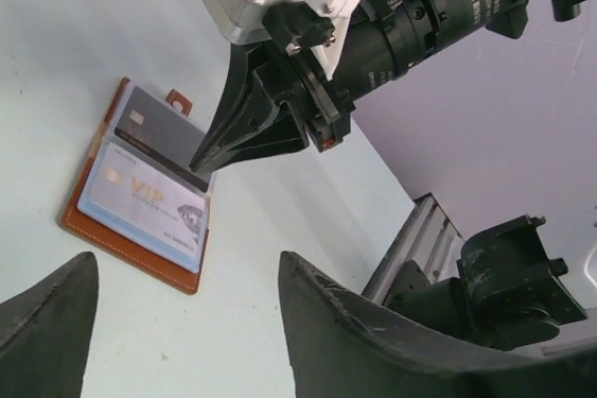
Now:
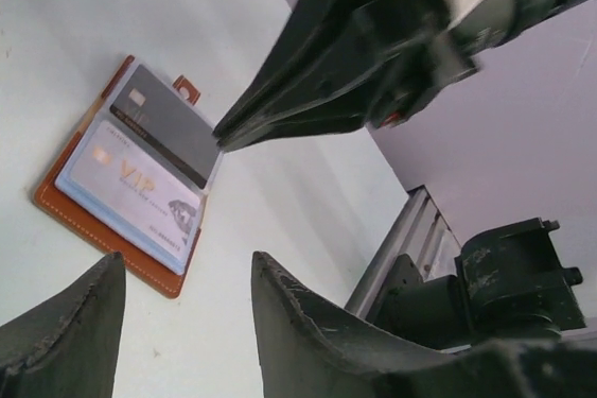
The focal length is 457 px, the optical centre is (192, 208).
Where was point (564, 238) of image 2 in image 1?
[552, 231]
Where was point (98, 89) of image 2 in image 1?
[101, 114]
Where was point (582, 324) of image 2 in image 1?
[582, 315]
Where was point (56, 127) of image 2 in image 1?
[67, 155]
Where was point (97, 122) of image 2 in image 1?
[104, 145]
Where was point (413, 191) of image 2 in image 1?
[419, 199]
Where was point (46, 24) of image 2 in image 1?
[54, 64]
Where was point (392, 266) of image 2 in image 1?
[398, 273]
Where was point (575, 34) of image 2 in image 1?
[561, 36]
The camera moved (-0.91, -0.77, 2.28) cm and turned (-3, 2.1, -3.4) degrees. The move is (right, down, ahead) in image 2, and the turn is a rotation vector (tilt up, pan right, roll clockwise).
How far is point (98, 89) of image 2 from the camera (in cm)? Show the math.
In image 1: (101, 114)
Lens distortion: small
With the camera's turn undone = (101, 114) rotated by (3, -2.1, 3.4) degrees = (89, 82)
Shift in x = 89 - 98 = -9 px, too small to triangulate
Estimated depth ≈ 31.4 cm
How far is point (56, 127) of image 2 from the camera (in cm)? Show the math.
In image 1: (67, 155)
Lens distortion: small
With the camera's turn undone = (67, 155) rotated by (3, -2.1, 3.4) degrees = (52, 122)
Shift in y = 122 - 127 = -5 px, too small to triangulate
Estimated depth ≈ 27.7 cm
